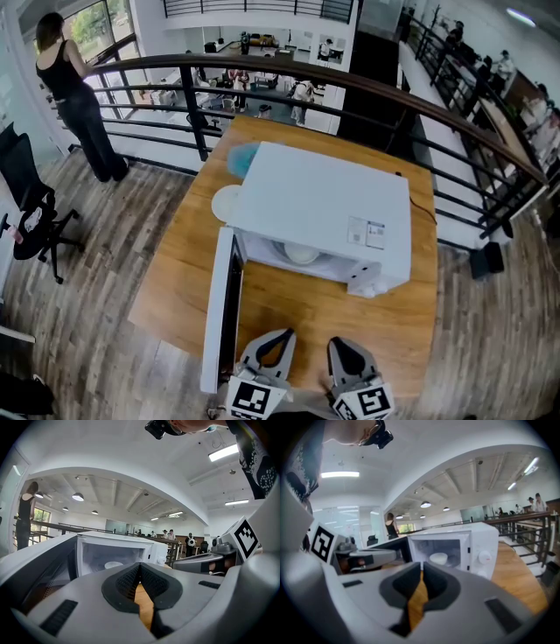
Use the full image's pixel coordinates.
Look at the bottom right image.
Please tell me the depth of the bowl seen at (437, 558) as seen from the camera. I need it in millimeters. ~337 mm.
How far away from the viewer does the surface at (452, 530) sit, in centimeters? ~26 cm.
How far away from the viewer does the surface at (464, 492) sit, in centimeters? ~401 cm.
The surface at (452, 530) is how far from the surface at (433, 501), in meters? ~5.66 m.
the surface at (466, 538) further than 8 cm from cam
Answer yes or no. Yes.
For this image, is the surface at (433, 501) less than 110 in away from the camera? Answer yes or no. No.
